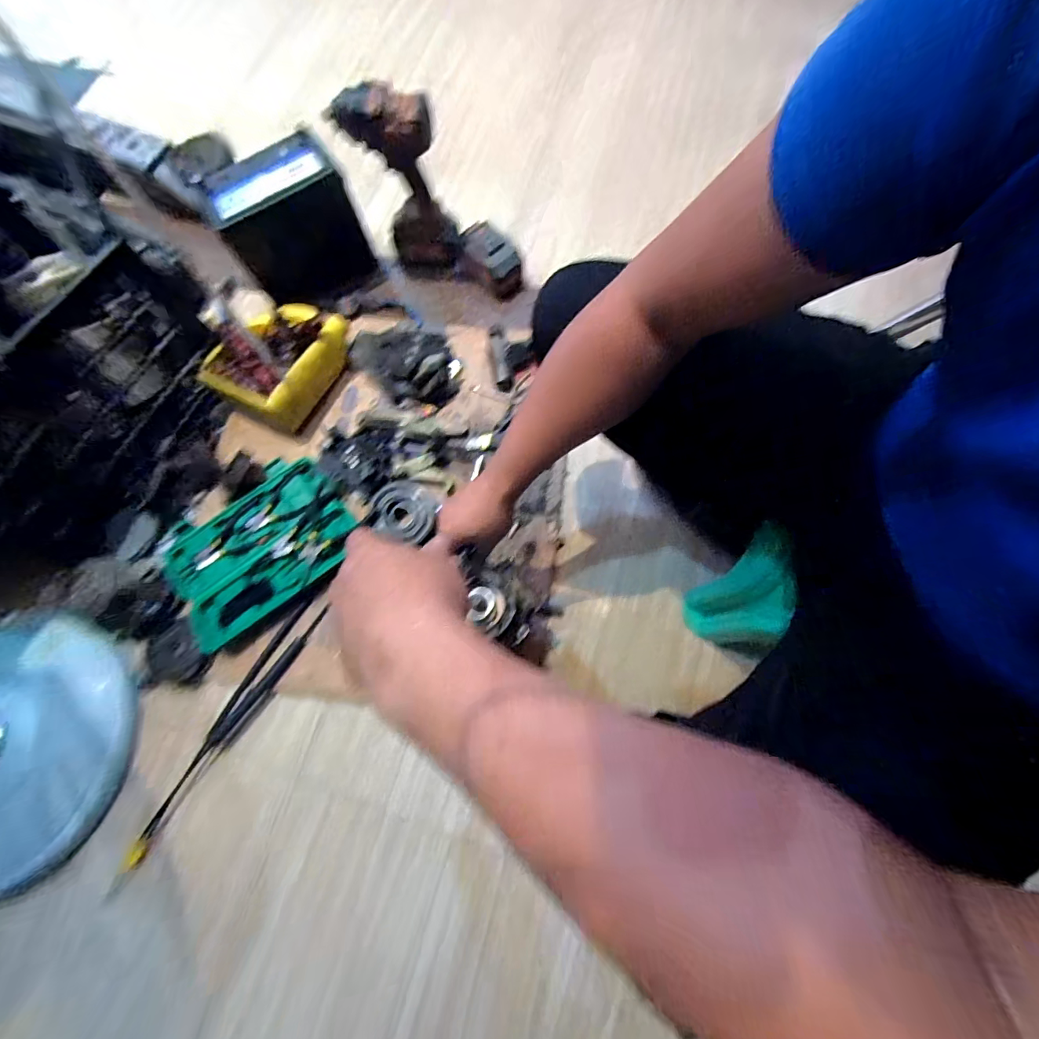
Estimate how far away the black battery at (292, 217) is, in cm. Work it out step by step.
Edges: (256, 152), (334, 300)
Actual size ≈ 31.7 cm
Apparent size = √((334 - 256)² + (300 - 152)²) = 167 px
Focal length ≈ 460 px
Depth = focal length × actual size / apparent size = 460 × 31.7 / 167 = 87.3 cm
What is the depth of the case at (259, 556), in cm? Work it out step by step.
Edges: (177, 595), (336, 484)
Actual size ≈ 31.5 cm
Apparent size = √((336 - 177)² + (595 - 484)²) = 194 px
Depth = focal length × actual size / apparent size = 460 × 31.5 / 194 = 74.7 cm
